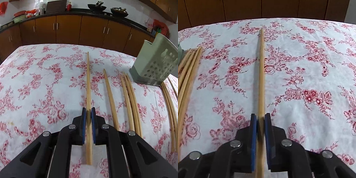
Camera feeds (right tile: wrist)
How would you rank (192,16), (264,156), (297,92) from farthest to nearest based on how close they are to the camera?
(192,16) > (297,92) > (264,156)

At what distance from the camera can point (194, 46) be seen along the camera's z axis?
212 millimetres

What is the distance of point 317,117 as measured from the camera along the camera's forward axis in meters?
0.134

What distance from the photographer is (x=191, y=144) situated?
10.9 cm

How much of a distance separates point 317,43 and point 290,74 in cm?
10.9

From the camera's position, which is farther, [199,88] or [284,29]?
[284,29]

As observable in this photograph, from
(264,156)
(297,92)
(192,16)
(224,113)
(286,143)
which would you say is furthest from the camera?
(192,16)

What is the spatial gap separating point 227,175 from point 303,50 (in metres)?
0.210

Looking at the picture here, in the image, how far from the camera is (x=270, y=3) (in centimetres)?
113.0

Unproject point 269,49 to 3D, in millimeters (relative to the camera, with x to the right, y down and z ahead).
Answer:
(5, -65, 209)

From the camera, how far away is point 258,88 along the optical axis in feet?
0.517

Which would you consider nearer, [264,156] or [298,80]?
[264,156]

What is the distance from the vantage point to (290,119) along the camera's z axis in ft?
0.437

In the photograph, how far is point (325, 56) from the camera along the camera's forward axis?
0.206 metres

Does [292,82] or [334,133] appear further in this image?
[292,82]

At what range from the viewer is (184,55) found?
198mm

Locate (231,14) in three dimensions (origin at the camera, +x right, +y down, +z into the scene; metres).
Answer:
(-0.350, -0.749, 1.131)

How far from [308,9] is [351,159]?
155.5 centimetres

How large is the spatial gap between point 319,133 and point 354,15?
5.955ft

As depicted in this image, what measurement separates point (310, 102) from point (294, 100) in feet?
0.064

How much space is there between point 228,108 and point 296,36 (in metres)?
0.192

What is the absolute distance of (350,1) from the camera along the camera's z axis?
116.6 centimetres

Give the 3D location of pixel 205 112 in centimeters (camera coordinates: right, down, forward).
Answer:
(-6.8, 2.6, 13.4)
